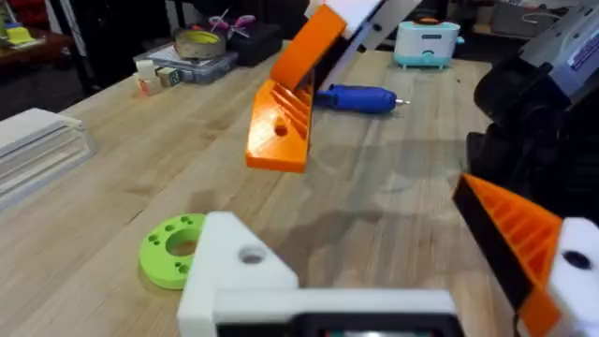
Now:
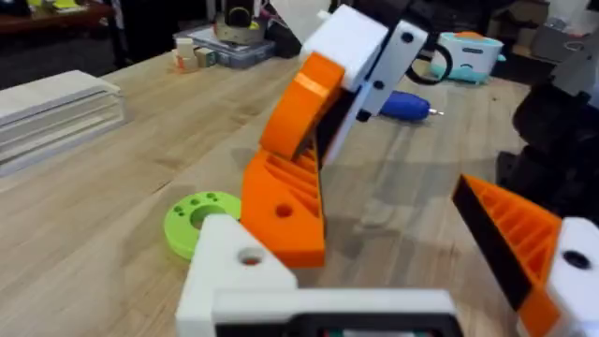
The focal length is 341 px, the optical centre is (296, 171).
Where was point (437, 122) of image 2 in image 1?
[405, 111]
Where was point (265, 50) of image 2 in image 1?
[228, 61]
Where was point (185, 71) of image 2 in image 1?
[149, 94]
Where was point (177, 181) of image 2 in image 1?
[150, 208]
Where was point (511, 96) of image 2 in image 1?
[474, 76]
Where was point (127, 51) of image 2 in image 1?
[94, 77]
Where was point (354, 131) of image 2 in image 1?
[325, 132]
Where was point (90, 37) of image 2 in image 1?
[54, 69]
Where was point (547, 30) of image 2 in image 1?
[504, 6]
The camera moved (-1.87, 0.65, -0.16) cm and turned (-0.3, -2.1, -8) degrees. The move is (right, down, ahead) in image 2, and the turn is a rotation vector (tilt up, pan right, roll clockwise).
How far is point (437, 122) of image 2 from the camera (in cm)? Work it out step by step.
Match in image 1: (405, 111)
Lens distortion: small
With the camera's turn undone = (405, 111) rotated by (0.3, 2.1, 8) degrees = (427, 125)
Shift in x = 427 - 437 = -10 px
Pixels from centre = 427 - 296 = 131 px
Depth = (focal length · move right - pixels from centre · move ahead) / shift = (341 · (-1.87) - 131 · (-0.16)) / (-10) = (-637.67 - (-20.96)) / (-10) = -616.71 / (-10) = 61.7 cm
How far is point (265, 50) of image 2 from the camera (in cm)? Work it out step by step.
Match in image 1: (228, 61)
Lens distortion: small
With the camera's turn undone = (228, 61) rotated by (0.3, 2.1, 8) degrees = (257, 52)
Shift in x = 257 - 265 = -8 px, too small to triangulate
Depth ≈ 76.2 cm
